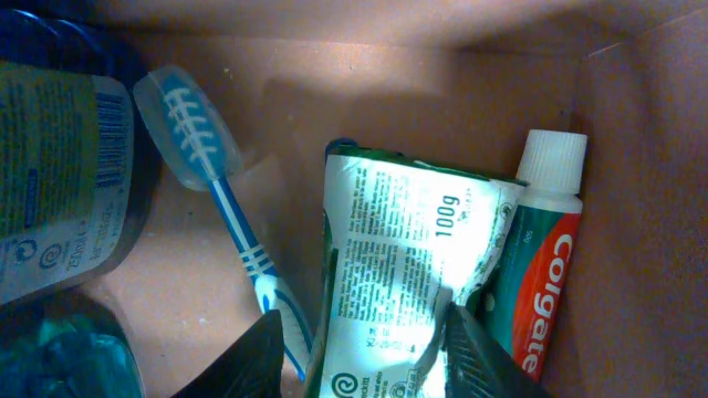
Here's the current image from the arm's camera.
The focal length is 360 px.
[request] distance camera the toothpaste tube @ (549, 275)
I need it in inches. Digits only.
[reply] 4.1
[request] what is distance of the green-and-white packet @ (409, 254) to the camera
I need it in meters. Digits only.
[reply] 0.089
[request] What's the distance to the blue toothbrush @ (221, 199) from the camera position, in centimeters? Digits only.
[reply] 10.6
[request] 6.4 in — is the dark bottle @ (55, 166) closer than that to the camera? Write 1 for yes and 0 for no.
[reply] 1
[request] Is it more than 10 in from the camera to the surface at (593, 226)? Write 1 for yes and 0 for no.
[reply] 0
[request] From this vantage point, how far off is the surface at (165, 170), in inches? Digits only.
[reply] 5.0
